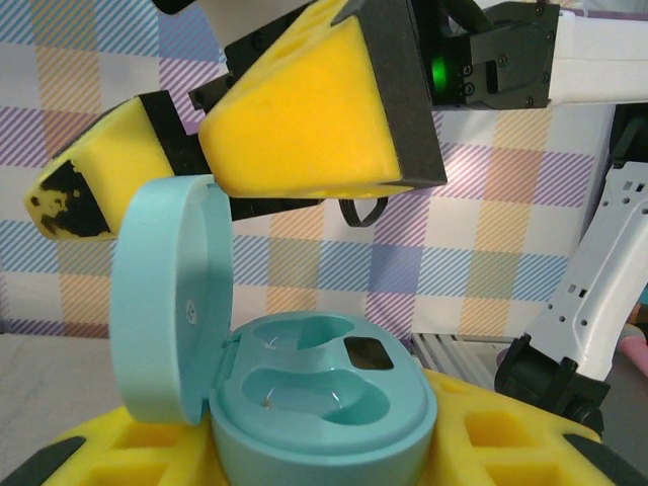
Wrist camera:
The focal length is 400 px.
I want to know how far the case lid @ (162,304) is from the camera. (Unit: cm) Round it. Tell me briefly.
Roughly 5 centimetres from the viewpoint.
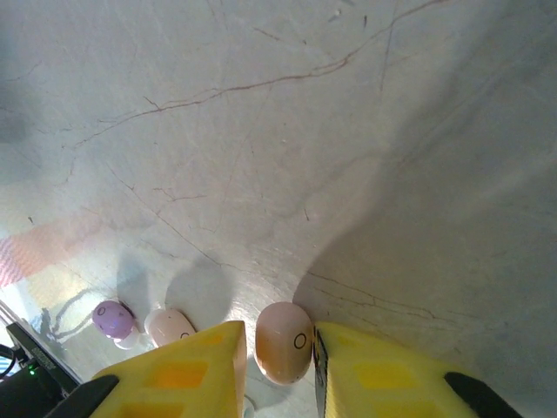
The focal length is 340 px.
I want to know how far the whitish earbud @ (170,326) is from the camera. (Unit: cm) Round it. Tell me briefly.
Roughly 13 centimetres from the viewpoint.
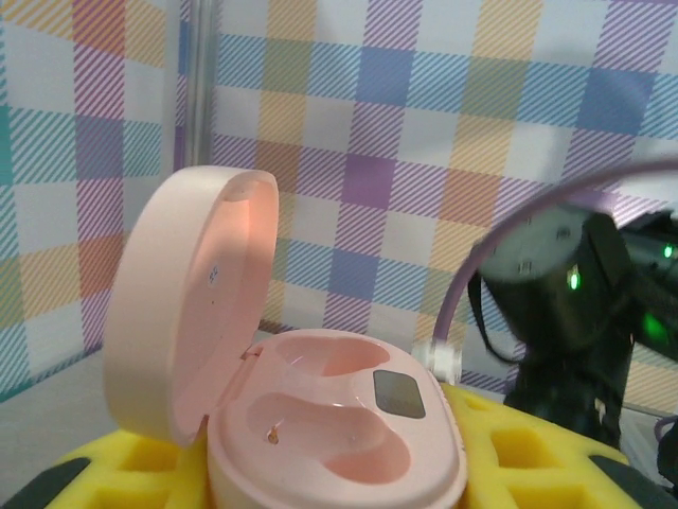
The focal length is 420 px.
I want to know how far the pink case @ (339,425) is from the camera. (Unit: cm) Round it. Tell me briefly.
Roughly 7 centimetres from the viewpoint.
